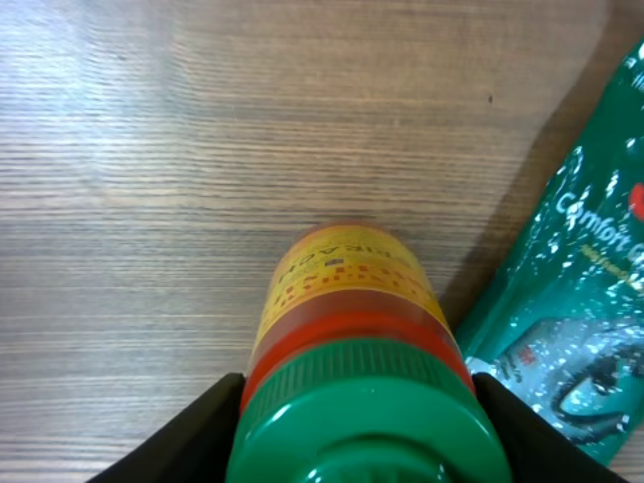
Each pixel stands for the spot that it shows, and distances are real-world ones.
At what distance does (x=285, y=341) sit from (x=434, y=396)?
0.100ft

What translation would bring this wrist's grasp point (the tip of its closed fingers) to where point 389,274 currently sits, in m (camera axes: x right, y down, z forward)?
(0.008, -0.026, 0.006)

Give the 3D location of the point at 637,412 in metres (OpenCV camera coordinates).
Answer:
(0.175, 0.095, 0.224)

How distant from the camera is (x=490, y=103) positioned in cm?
20.2

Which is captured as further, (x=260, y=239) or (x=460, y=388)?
(x=260, y=239)

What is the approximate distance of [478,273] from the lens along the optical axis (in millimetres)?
222

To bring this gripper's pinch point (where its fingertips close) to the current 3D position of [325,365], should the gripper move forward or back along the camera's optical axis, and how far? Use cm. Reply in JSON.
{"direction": "back", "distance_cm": 2.7}

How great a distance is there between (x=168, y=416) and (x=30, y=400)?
7.2 cm

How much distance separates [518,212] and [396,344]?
169 mm

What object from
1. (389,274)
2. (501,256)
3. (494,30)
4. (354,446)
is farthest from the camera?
(501,256)

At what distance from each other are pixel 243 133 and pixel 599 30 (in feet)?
0.574

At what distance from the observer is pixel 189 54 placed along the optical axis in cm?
20.2

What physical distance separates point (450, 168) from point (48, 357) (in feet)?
0.746

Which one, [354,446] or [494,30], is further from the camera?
[494,30]

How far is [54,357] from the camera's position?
0.237m

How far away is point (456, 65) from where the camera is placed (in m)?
0.199

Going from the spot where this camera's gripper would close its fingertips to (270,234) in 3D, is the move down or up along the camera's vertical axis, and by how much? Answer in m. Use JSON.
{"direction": "up", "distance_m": 0.038}

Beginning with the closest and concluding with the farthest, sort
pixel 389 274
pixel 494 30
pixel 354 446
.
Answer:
1. pixel 354 446
2. pixel 389 274
3. pixel 494 30

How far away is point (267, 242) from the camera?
0.723 ft

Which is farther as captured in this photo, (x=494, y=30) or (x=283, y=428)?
(x=494, y=30)

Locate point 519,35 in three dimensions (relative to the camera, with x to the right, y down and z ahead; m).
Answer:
(0.092, -0.096, 0.195)

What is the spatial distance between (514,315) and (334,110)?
13.4 centimetres

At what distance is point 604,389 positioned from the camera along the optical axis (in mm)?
219

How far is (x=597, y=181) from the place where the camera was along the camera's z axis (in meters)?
0.192

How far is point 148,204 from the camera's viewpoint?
0.218m

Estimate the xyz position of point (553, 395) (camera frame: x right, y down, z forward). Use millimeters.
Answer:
(123, 82, 221)

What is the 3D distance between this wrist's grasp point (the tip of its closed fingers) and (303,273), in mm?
31
